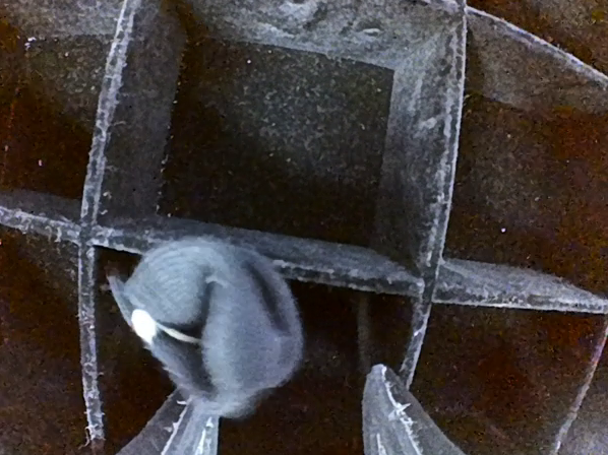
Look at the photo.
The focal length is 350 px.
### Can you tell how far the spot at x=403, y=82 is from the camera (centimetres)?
11.6 cm

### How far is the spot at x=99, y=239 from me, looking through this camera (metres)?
0.076 m

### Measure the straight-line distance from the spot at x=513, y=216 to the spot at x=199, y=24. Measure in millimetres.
152 mm

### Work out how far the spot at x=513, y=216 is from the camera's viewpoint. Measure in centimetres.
13.8 cm

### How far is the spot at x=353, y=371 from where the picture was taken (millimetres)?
139 mm

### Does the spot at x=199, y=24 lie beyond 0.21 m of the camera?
No

